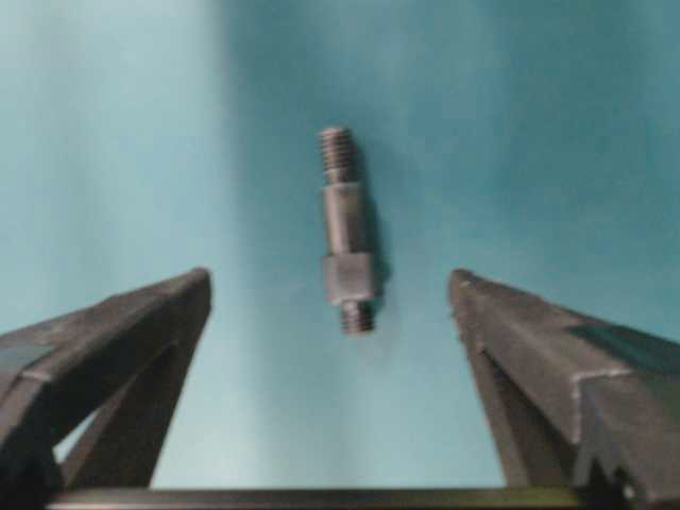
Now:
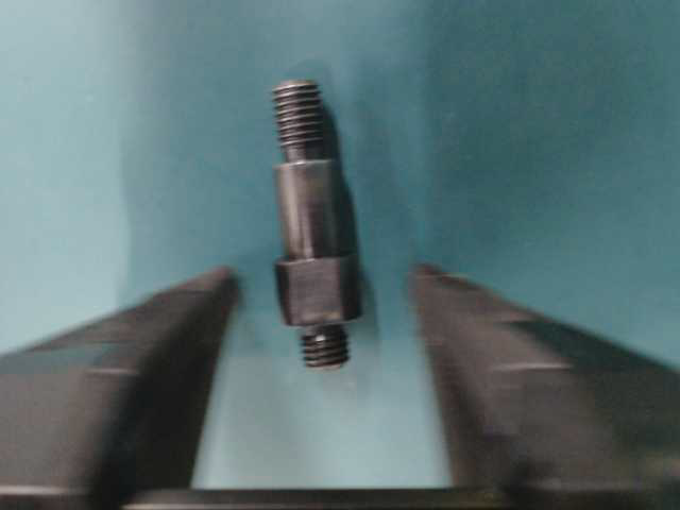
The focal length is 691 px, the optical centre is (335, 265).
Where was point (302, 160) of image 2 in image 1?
[338, 183]
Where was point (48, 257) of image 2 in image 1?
[156, 256]
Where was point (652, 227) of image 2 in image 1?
[598, 229]
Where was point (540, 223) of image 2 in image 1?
[514, 227]
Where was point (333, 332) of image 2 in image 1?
[362, 306]
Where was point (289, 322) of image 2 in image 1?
[330, 300]
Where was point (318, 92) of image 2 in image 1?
[350, 135]
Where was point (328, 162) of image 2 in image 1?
[358, 184]
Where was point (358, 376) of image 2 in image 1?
[382, 342]
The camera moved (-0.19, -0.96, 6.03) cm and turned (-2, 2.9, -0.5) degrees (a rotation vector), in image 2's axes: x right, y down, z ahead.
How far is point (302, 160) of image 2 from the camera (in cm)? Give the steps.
Same point in image 1: (338, 183)
Lens distortion: small
With the camera's turn undone = (338, 183) rotated by (2, -2.9, 0.5) degrees = (304, 158)
Shift in x = 304 − 302 = 2 px, too small to triangulate
Depth ≈ 14.8 cm
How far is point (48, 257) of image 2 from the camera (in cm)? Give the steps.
Same point in image 1: (156, 256)
Lens distortion: small
With the camera's turn undone = (156, 256) rotated by (2, -2.9, 0.5) degrees = (118, 230)
Shift in x = 118 − 48 = 70 px
Pixels from centre = 118 − 335 = -217 px
Depth = (focal length × move right − pixels from centre × move ahead) / shift = (691 × (-0.19) − (-217) × 6.03) / 70 = (-131.29 − (-1308.51)) / 70 = 1177.22 / 70 = 16.8 cm
